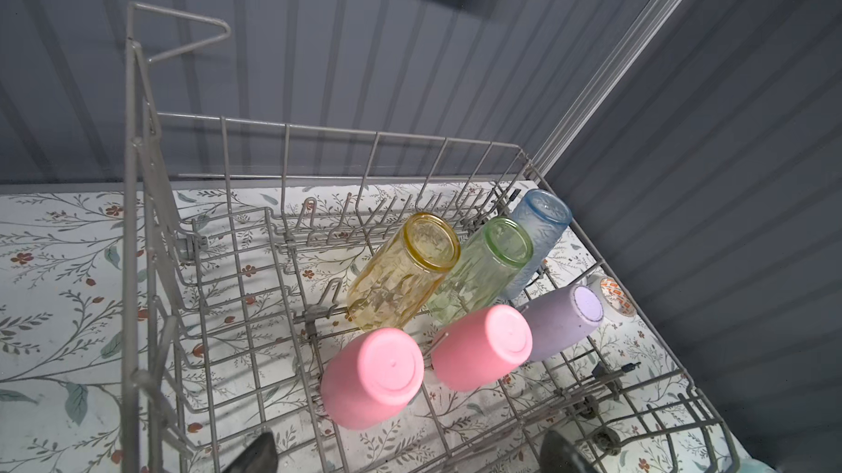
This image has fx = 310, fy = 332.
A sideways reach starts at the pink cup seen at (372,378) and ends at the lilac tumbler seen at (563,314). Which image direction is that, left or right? Right
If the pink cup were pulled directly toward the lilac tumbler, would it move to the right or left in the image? Right
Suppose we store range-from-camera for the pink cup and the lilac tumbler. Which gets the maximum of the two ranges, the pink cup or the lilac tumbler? The lilac tumbler
